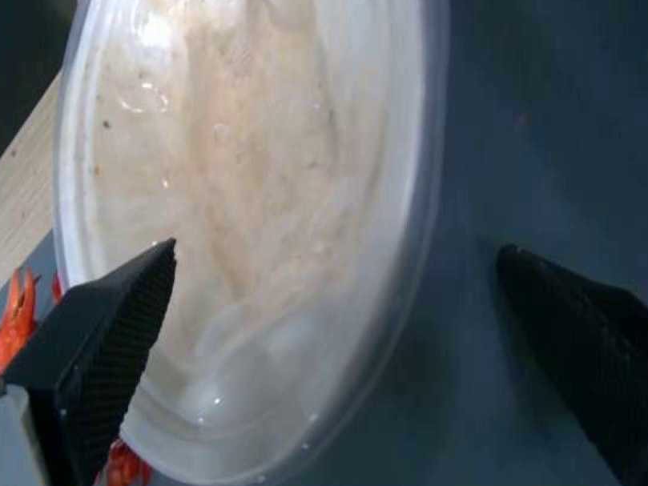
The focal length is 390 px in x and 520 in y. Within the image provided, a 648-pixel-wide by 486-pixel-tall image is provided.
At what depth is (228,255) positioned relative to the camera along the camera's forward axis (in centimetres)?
15.2

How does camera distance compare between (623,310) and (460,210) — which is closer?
(623,310)

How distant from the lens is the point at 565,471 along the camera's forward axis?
117 millimetres

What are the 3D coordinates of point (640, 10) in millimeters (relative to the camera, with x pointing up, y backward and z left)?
(57, -130, -103)

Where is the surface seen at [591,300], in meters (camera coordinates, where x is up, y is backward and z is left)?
(-0.010, -0.090, -0.060)

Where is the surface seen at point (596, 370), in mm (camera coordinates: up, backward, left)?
(-21, -86, -59)

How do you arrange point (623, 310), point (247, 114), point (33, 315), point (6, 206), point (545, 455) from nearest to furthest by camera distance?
1. point (623, 310)
2. point (545, 455)
3. point (247, 114)
4. point (33, 315)
5. point (6, 206)

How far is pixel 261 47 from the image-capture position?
0.561 feet

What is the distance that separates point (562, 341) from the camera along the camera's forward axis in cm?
9.7

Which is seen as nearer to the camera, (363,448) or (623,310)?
(623,310)

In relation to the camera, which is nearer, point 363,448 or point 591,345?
point 591,345

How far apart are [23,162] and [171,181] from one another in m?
0.281

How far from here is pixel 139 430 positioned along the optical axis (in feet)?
0.356

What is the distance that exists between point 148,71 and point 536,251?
17.1 centimetres

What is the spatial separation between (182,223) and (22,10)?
32.7cm

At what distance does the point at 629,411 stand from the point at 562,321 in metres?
0.021

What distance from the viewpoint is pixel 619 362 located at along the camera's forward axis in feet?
0.261

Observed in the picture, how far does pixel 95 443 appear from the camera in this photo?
0.077 meters

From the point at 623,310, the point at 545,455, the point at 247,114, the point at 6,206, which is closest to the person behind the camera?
the point at 623,310

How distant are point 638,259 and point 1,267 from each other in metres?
0.429

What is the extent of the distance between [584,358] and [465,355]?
0.048m

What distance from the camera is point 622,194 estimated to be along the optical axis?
12.3cm

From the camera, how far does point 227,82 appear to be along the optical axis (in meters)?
0.176
